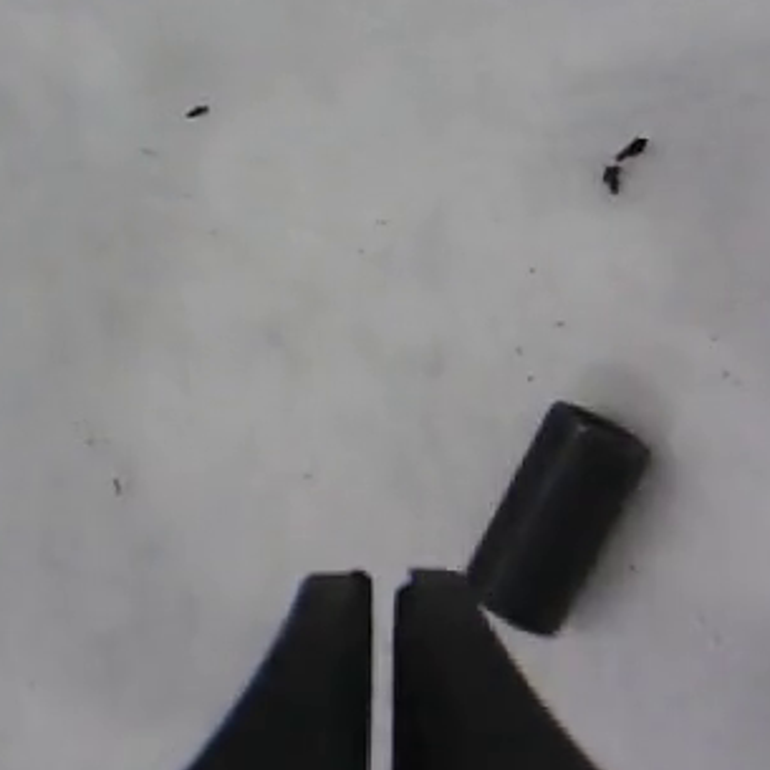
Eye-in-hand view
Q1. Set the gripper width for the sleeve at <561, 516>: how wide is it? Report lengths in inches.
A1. Just about 0.7 inches.

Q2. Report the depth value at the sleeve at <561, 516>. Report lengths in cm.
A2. The camera is 19.5 centimeters from the sleeve at <561, 516>.

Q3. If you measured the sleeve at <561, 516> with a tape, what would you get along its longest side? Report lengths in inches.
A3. It's about 1.4 inches long.

